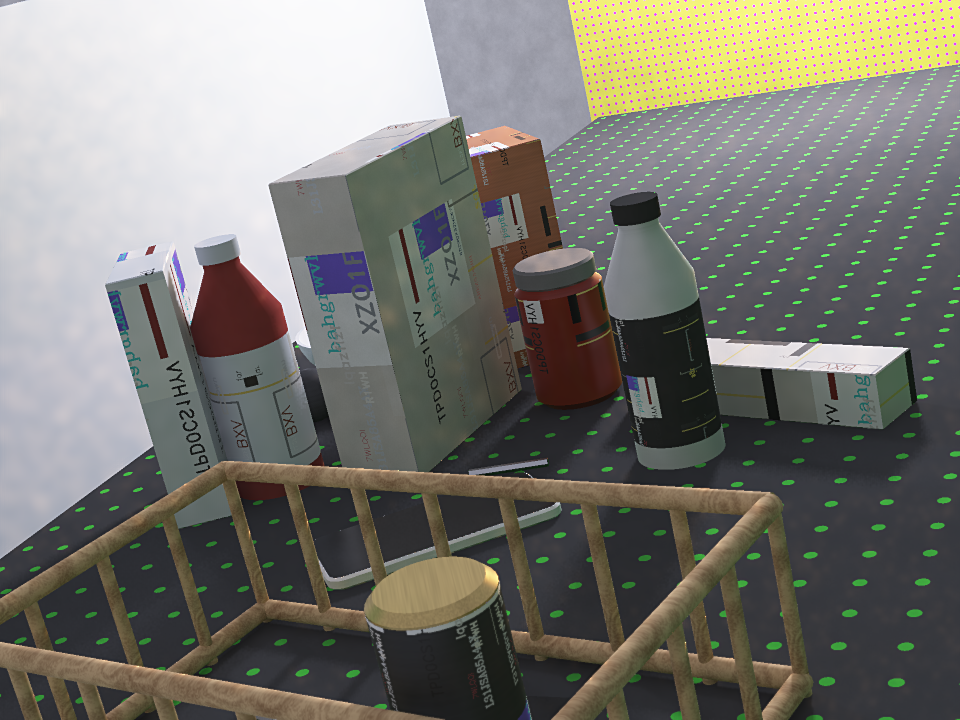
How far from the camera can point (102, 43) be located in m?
1.638

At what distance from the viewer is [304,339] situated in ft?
4.368

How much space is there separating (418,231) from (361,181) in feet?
0.244

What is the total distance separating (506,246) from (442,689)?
26.74 inches

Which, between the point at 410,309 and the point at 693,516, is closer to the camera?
the point at 693,516

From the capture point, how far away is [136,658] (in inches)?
32.43

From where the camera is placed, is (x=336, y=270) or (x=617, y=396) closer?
(x=336, y=270)

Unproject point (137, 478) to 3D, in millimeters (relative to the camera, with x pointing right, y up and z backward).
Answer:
(-265, -92, -1199)

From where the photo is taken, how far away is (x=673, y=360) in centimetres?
96.7

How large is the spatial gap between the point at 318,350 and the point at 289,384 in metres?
0.037

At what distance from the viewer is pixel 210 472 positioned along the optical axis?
869 mm

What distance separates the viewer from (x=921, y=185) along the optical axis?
152.1 cm

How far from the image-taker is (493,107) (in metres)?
4.000

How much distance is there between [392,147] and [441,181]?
57 millimetres

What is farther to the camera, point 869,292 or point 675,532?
point 869,292

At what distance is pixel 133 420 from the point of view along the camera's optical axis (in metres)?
1.640

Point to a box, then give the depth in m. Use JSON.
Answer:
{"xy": [812, 382], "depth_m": 1.000}

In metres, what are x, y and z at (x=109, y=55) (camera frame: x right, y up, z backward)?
(-0.394, 0.324, -1.647)
